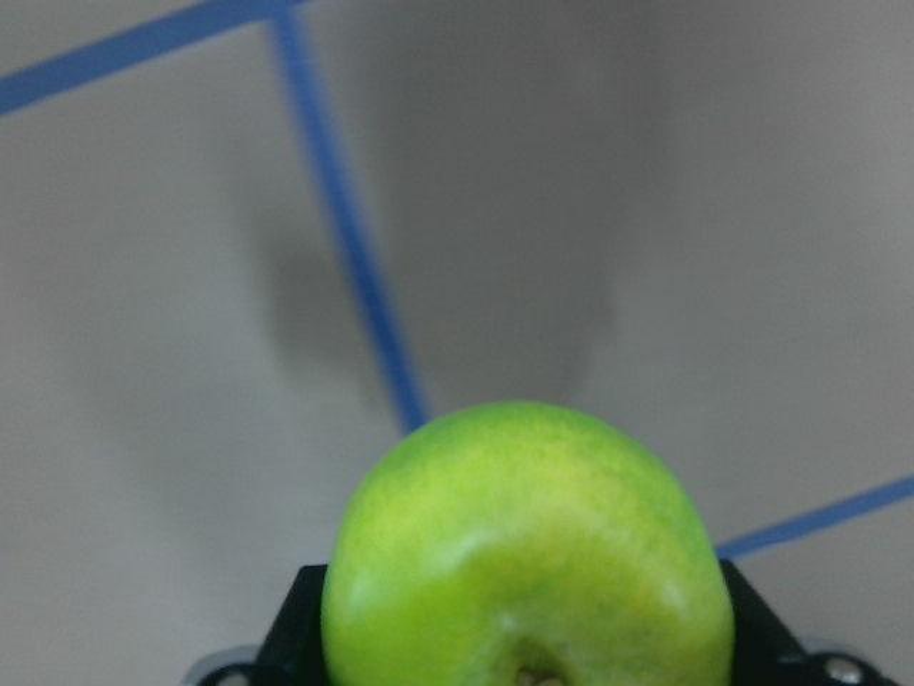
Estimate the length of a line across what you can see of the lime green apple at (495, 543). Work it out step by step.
Real size ≈ 7.6 cm
Opposite edges: (337, 543), (709, 543)
Size in the image = 709 − 337 = 372 px
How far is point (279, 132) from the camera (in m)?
0.21
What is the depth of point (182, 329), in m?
0.22
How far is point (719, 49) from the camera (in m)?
0.21
